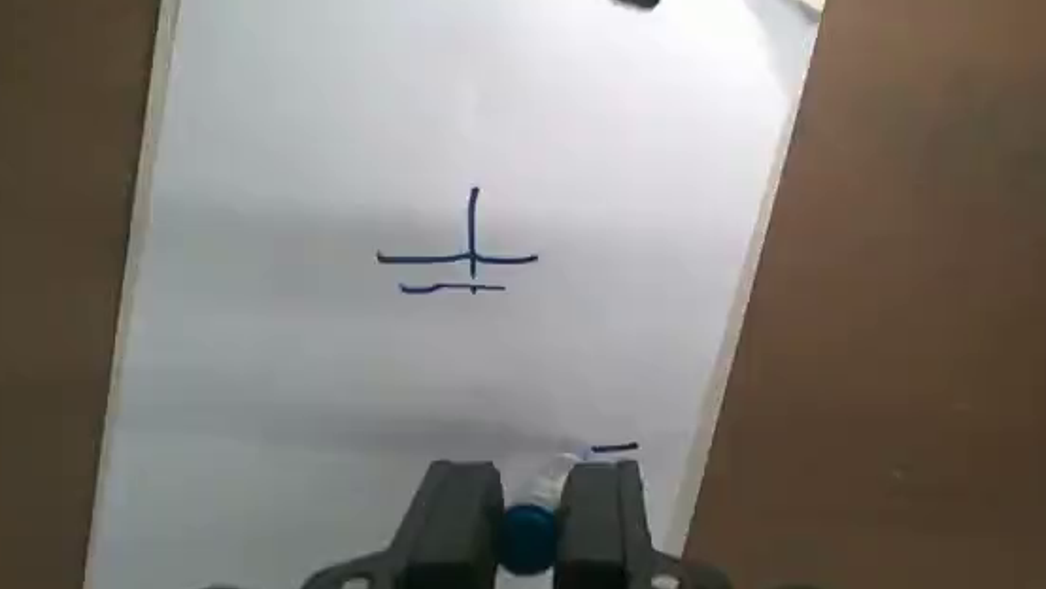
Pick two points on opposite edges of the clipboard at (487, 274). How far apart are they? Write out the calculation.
Actual size ≈ 22.1 cm
Edges: (133, 224), (742, 311)
Size in the image = √((742 − 133)² + (311 − 224)²) = 615 px
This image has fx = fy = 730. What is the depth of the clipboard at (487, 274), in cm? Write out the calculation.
Distance = focal length × actual size / size in the image = 730 × 22.1 / 615 = 26.2 cm
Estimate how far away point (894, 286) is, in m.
0.300
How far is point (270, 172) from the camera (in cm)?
24.7
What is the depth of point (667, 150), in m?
0.270
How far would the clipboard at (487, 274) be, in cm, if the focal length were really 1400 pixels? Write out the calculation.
Distance = focal length × actual size / size in the image = 1400 × 22.1 / 615 = 50.3 cm
